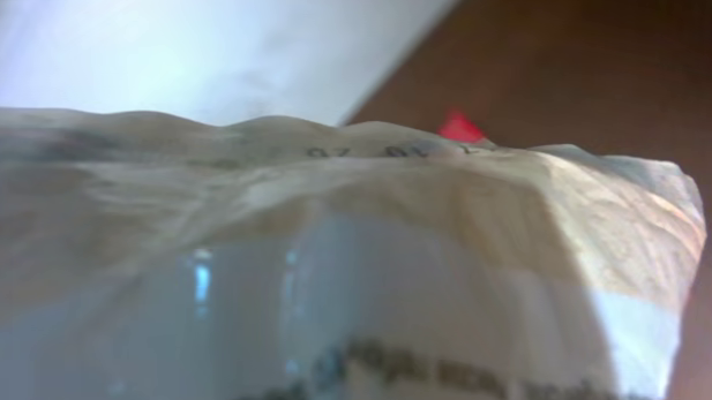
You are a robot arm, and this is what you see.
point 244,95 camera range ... 0.444 m.
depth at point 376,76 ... 0.560 m.
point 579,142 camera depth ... 0.418 m.
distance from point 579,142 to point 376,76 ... 0.289 m.
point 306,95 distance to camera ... 0.503 m.
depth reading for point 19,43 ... 0.295 m.
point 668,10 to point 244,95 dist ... 0.484 m.
